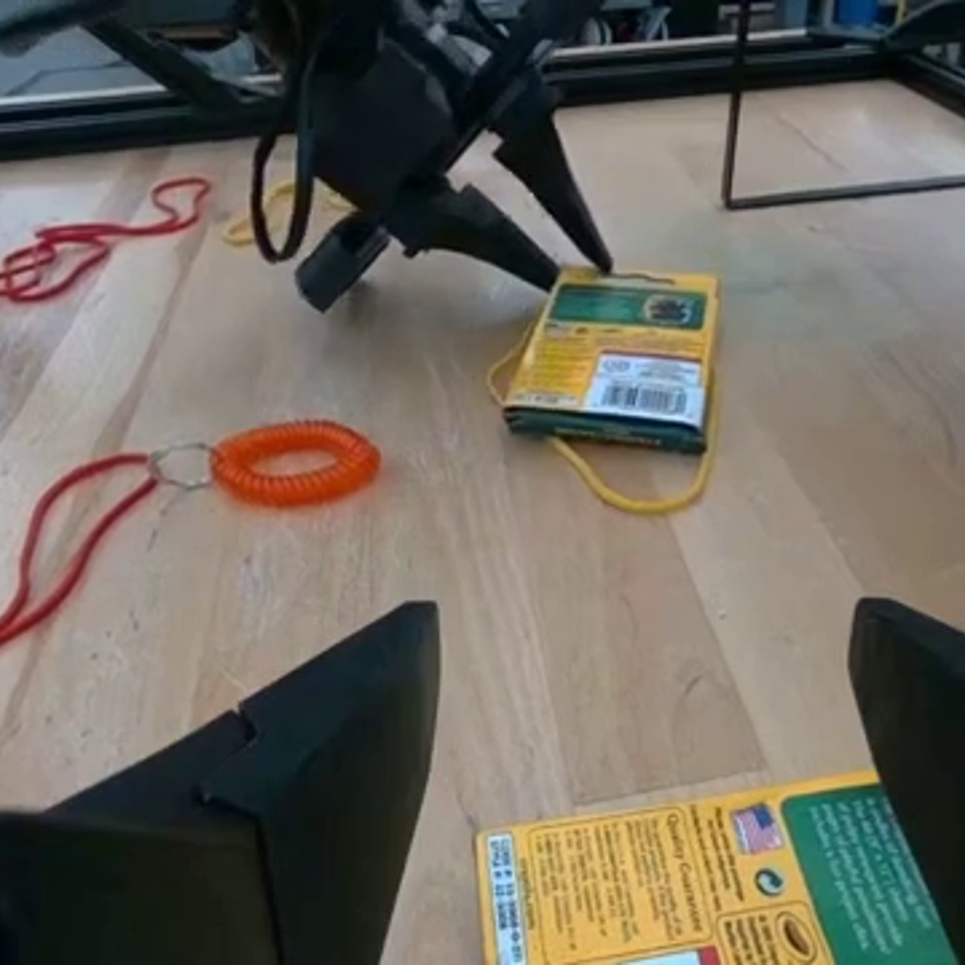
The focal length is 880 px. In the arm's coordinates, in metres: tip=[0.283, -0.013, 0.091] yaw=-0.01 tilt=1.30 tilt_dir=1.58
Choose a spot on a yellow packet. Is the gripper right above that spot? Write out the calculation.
Yellow packet: pixel (617, 360)
Where the gripper would land: below the picture
Offset right in the picture ≈ 0.005 m
Offset up in the picture ≈ 0.220 m
Picture right, in the arm's axes = (cos(yaw), sin(yaw)) = (cos(-0.01), sin(-0.01)) = (1.000, -0.010)
Picture up, in the arm's axes = (-sin(yaw), cos(yaw)) = (0.010, 1.000)
Move = offset right × picture right + offset up × picture up = 0.005 × (1.000, -0.010) + 0.220 × (0.010, 1.000) = (0.007, 0.220) m
New position = tip + move = (0.283, -0.013) + (0.007, 0.220) = (0.290, 0.207) m
Length of the move = √(0.007² + 0.220²) = 0.220 m
Lined up (within 0.02 m)? 0.220 ≥ 0.02, so no
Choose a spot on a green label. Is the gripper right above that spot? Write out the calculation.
Green label: pixel (588, 304)
Where the gripper would land: below the picture
Offset right in the picture ≈ -0.005 m
Offset up in the picture ≈ 0.265 m
Picture right, in the arm's axes = (cos(yaw), sin(yaw)) = (cos(-0.01), sin(-0.01)) = (1.000, -0.010)
Picture up, in the arm's axes = (-sin(yaw), cos(yaw)) = (0.010, 1.000)
Move = offset right × picture right + offset up × picture up = -0.005 × (1.000, -0.010) + 0.265 × (0.010, 1.000) = (-0.002, 0.265) m
New position = tip + move = (0.283, -0.013) + (-0.002, 0.265) = (0.281, 0.252) m
Length of the move = √((-0.002)² + 0.265²) = 0.265 m
Lined up (within 0.02 m)? 0.265 ≥ 0.02, so no
